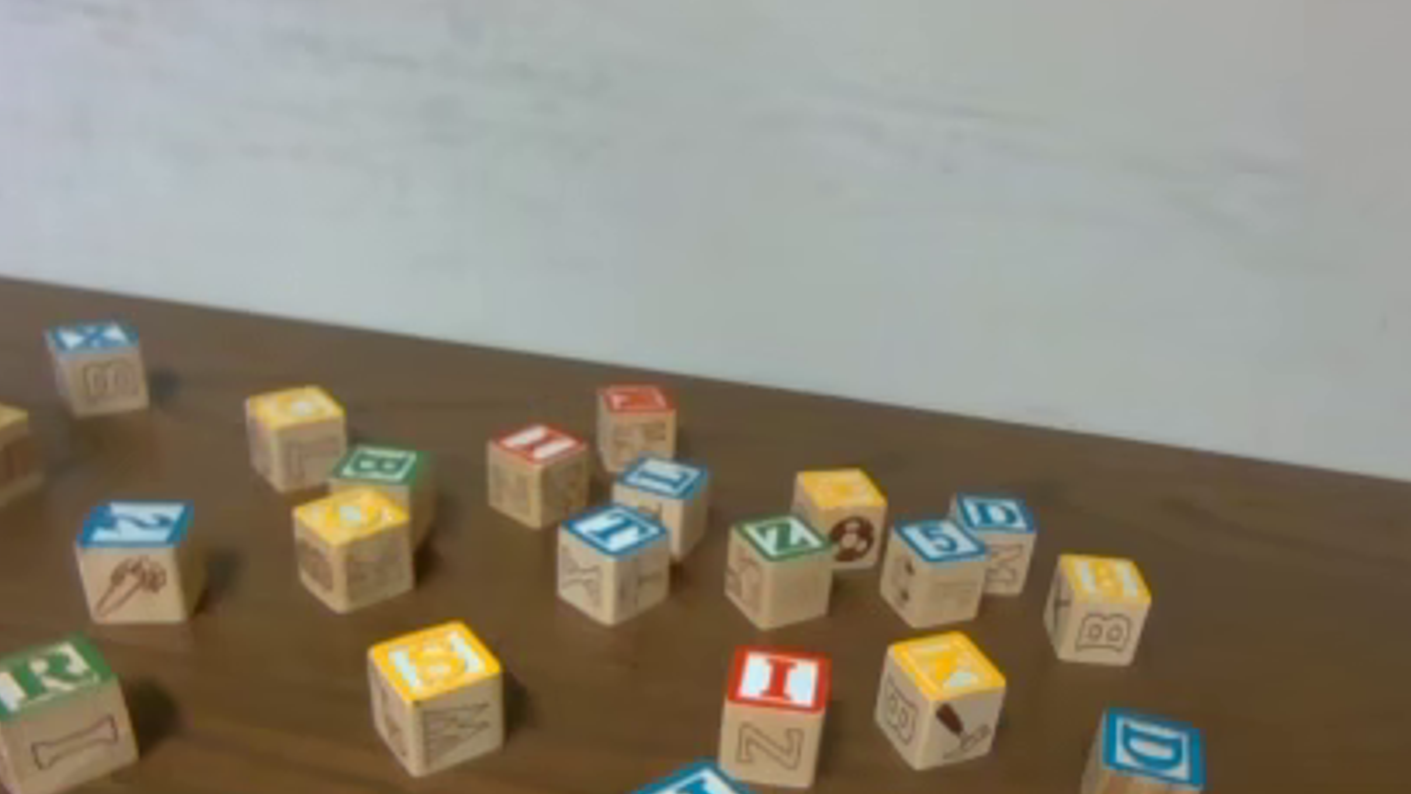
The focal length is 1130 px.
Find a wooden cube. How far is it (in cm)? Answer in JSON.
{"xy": [46, 709], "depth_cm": 29.7}
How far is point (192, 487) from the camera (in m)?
0.452
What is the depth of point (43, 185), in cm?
57.7
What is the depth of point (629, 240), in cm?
58.2
